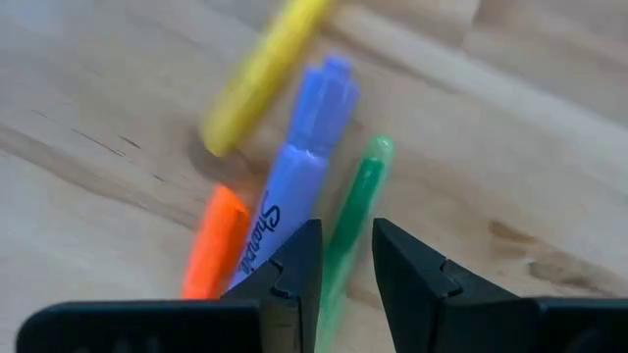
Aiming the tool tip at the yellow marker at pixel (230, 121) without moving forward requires 0.04 m to the left and 0.04 m up.
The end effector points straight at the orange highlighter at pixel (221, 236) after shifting 0.05 m to the left and 0.00 m down.
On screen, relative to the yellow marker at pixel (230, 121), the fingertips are lower.
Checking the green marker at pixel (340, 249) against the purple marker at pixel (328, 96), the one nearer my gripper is the green marker.
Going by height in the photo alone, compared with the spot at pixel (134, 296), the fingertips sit higher.
